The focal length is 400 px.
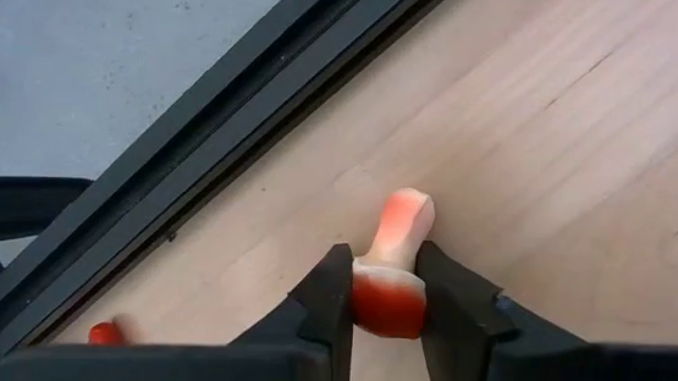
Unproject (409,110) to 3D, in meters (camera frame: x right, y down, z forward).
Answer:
(0.018, -0.020, 0.101)

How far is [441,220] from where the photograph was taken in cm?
10.1

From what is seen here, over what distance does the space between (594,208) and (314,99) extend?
74 mm

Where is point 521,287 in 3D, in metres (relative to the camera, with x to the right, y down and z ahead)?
(0.046, 0.024, 0.097)

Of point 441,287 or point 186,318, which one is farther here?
point 186,318

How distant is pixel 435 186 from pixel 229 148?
52mm

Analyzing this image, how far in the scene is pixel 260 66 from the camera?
9.4 centimetres

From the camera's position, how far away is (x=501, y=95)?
0.096 metres

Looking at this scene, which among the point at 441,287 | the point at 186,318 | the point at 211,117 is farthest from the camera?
the point at 186,318

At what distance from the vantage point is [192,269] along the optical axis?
12.0cm

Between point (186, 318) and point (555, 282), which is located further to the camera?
point (186, 318)

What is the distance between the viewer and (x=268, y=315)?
67 millimetres

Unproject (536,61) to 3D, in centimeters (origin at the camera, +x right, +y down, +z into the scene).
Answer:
(4.7, -3.1, 9.4)

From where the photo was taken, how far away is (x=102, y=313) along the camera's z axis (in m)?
0.129

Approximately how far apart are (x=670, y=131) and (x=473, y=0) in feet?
0.178

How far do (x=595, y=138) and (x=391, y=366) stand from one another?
7.7 centimetres

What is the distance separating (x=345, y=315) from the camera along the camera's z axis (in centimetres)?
7.4

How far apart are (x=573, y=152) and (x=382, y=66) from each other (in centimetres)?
5.1

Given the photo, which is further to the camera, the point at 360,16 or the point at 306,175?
the point at 306,175

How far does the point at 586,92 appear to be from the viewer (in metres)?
0.091

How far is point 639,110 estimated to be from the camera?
89mm

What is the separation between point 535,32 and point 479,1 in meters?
0.015

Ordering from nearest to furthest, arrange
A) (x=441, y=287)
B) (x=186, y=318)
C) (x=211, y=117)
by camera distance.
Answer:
1. (x=441, y=287)
2. (x=211, y=117)
3. (x=186, y=318)
